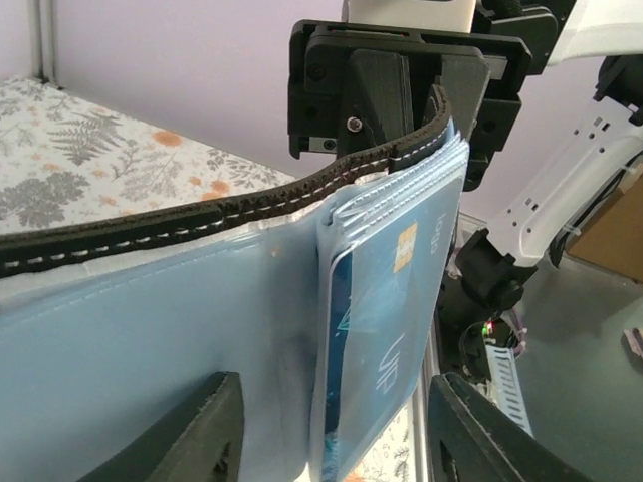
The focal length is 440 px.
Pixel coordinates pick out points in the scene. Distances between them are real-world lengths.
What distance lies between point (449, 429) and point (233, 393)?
43 mm

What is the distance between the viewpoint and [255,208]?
2.99 inches

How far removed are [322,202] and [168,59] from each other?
2.576ft

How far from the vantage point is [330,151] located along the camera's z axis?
0.21 meters

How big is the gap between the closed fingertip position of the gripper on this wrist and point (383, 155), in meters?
0.05

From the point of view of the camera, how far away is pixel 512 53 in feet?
0.60

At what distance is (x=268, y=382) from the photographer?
96 mm

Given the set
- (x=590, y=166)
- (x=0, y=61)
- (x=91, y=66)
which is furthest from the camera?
(x=91, y=66)

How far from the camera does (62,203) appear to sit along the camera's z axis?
551 millimetres

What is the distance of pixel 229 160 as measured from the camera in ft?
2.46

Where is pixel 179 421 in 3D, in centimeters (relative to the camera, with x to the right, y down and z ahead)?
(-2.3, 3.0, 7.2)

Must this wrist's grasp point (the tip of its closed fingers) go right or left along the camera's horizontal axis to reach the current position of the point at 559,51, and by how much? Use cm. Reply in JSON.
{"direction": "right", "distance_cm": 15.9}

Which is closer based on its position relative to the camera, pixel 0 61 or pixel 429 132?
pixel 429 132

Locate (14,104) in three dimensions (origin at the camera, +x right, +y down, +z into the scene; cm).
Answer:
(-47.0, -20.8, 66.7)

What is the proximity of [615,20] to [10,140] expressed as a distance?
71.0 centimetres

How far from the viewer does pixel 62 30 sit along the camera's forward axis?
74.8 centimetres

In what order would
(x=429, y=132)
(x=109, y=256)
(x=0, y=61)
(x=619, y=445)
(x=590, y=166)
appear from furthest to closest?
(x=0, y=61), (x=619, y=445), (x=590, y=166), (x=429, y=132), (x=109, y=256)

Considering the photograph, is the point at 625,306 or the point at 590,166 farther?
the point at 625,306

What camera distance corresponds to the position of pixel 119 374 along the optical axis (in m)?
0.07

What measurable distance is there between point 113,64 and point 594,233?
37.90 inches

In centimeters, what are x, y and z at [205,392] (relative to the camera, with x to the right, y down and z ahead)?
(-2.2, 2.9, 8.3)

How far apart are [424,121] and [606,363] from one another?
69.9 cm

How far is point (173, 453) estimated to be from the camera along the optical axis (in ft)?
0.21

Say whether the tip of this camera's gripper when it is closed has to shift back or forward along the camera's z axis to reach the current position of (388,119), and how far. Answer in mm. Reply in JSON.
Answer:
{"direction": "forward", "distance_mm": 55}

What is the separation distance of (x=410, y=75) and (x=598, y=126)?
0.36 metres

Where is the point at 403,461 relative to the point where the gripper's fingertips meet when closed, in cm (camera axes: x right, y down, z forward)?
(8.1, 19.3, 34.9)
